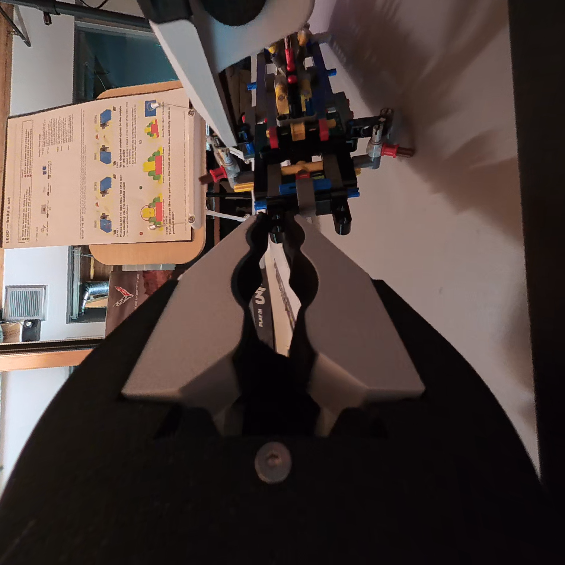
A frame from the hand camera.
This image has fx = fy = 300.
From the lens, point (9, 42) is about 325.2 centimeters away.
Point (298, 438) has a depth from the camera of 5.6 centimeters.
In this image, the depth of point (418, 190) is roughly 15.1 centimeters.
Measured from the camera, point (10, 124) is 60.7 centimeters away.
Point (249, 555) is at a depth of 4.4 centimeters.
Out of point (122, 65) and point (483, 59), the one further from the camera is point (122, 65).
